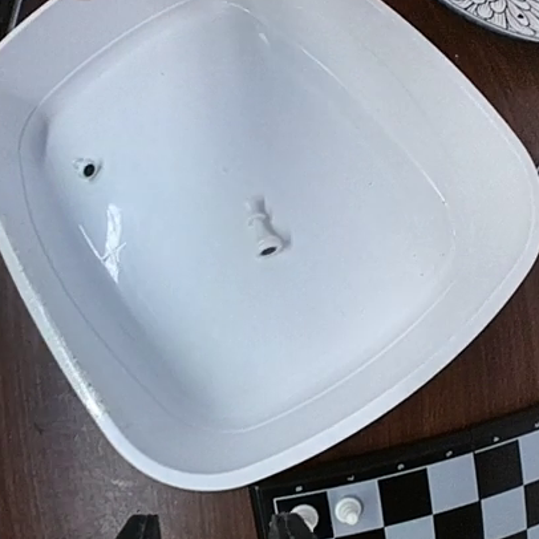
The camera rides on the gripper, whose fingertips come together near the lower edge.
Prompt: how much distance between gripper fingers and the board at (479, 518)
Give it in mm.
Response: around 228 millimeters

